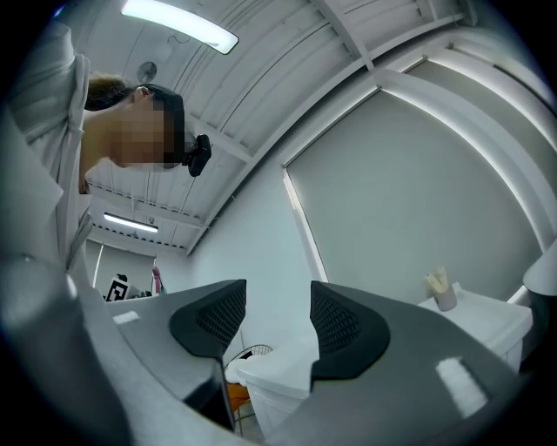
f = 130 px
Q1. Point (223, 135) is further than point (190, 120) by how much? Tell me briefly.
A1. 0.3 m more distance.

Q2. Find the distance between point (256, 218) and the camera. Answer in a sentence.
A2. That's 1.6 m.

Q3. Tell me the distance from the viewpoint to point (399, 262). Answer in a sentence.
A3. It's 0.6 m away.

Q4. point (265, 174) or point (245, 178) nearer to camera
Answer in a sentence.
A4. Point (265, 174) is the nearer one.

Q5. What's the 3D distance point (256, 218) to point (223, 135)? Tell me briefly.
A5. Just about 1.1 m.

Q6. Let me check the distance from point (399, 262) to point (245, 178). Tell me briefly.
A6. Roughly 2.2 m in a straight line.

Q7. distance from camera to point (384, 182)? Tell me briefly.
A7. About 0.8 m.

